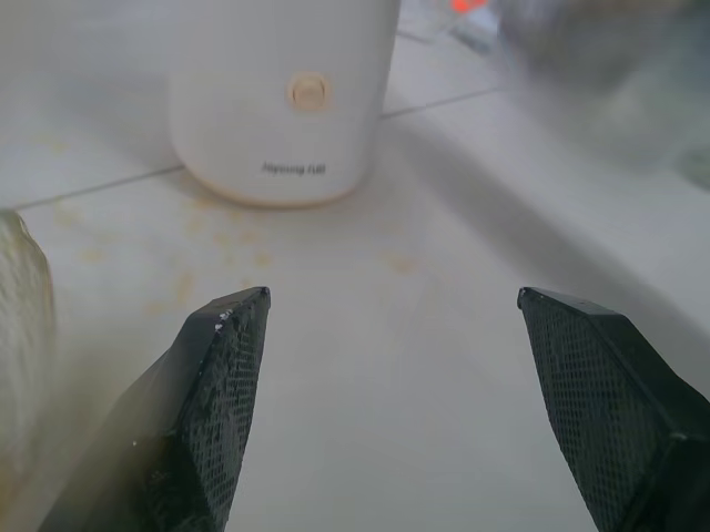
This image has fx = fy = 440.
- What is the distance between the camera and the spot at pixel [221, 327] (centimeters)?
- From the lens, the spot at pixel [221, 327] is about 7.2 cm away.
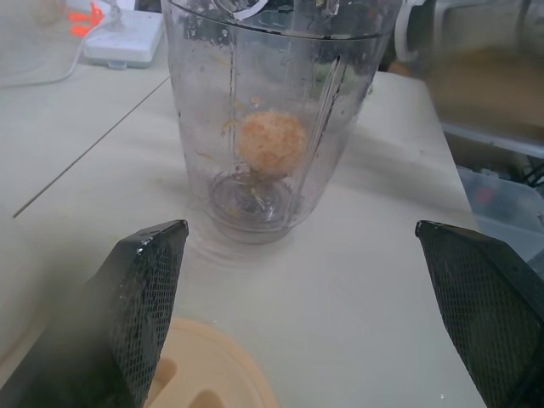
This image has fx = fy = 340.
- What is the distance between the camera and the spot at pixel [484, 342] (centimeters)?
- From the lens, the spot at pixel [484, 342] is about 6.8 cm away.
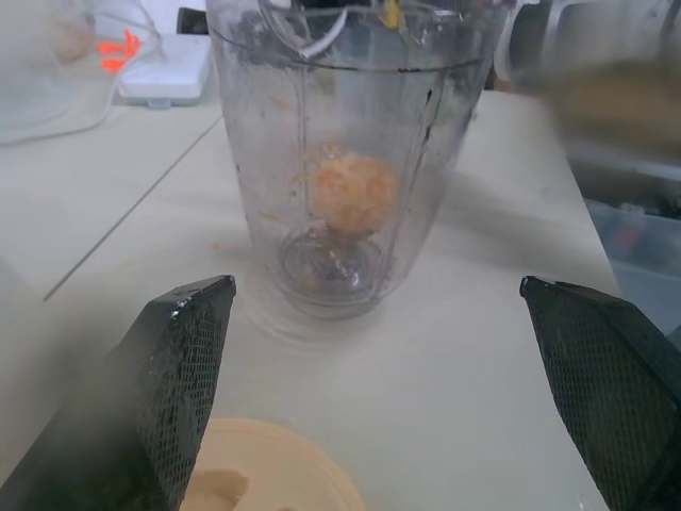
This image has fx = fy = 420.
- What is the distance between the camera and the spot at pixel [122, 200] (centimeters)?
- From the lens, the spot at pixel [122, 200] is about 33.4 cm away.
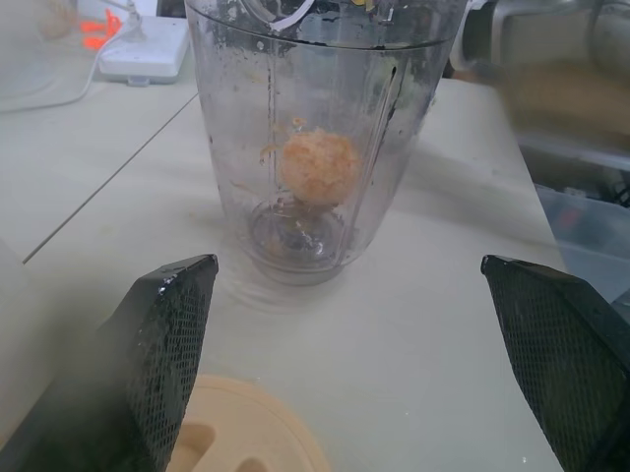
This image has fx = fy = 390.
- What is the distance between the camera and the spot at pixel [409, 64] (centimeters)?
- From the lens, the spot at pixel [409, 64] is about 14.4 cm away.
